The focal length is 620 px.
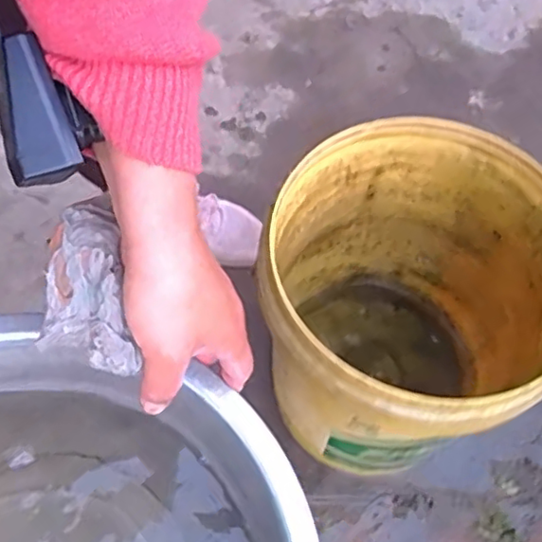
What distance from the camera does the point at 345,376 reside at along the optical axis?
51.3cm

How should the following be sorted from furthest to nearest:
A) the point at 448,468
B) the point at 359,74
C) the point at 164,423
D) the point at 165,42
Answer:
the point at 359,74 > the point at 448,468 > the point at 164,423 > the point at 165,42

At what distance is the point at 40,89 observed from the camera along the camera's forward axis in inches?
12.00

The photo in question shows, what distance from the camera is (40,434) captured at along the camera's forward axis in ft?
1.547

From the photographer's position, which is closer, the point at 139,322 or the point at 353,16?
the point at 139,322

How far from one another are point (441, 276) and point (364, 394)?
1.284ft

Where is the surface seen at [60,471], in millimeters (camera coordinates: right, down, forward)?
(-158, 151, 468)

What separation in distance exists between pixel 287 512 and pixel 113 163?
0.235m

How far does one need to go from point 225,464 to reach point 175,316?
16.2cm

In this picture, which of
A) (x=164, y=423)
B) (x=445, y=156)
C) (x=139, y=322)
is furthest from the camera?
(x=445, y=156)

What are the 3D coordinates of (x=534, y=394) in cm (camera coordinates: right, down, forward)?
(22.8, 10.7, 52.8)

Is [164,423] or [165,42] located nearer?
[165,42]

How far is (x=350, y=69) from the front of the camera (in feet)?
4.000

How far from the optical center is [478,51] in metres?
1.275

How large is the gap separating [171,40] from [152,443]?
11.81 inches

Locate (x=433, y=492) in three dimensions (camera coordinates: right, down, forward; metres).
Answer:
(0.222, 0.302, 0.835)

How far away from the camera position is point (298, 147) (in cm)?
109.5

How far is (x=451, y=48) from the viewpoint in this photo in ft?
4.108

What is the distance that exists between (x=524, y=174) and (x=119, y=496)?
0.488 m

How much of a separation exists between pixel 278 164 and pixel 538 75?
0.592 metres

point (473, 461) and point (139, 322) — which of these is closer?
point (139, 322)

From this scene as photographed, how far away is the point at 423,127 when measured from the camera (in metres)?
0.650

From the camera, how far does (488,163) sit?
0.658m
